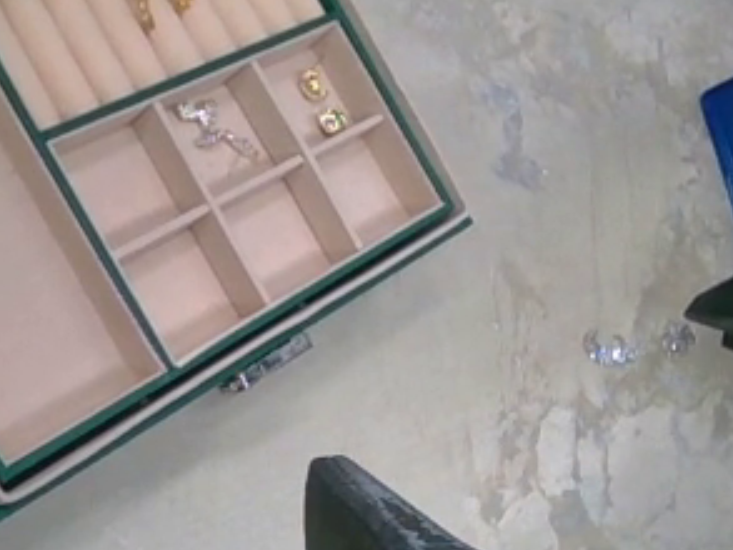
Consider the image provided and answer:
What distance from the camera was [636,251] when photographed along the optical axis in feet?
1.933

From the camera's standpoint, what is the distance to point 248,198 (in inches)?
15.35

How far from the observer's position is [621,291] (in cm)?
57.3

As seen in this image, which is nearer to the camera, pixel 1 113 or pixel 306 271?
pixel 1 113

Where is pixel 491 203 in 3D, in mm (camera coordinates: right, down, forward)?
(56, -34, 535)

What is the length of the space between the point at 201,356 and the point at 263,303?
0.035m

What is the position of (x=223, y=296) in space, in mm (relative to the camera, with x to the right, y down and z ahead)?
(-50, 7, 368)

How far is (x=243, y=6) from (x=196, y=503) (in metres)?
0.184

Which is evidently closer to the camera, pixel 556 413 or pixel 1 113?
pixel 1 113

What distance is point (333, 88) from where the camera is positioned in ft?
1.402

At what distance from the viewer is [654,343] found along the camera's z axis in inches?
22.68

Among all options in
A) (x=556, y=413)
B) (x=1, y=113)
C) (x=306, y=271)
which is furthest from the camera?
(x=556, y=413)

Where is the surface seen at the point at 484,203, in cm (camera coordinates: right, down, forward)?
(5.2, -3.3, 53.2)

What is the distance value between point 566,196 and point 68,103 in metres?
0.300

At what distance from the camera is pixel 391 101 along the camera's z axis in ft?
1.408

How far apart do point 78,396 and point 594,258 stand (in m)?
0.318

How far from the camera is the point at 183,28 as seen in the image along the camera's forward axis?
1.243ft

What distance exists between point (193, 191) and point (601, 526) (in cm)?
26.3

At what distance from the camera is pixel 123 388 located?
32.7cm

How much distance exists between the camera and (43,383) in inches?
12.46

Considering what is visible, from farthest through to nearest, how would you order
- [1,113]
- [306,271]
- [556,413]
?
[556,413], [306,271], [1,113]

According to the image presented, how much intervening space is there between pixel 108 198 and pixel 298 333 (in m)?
0.080
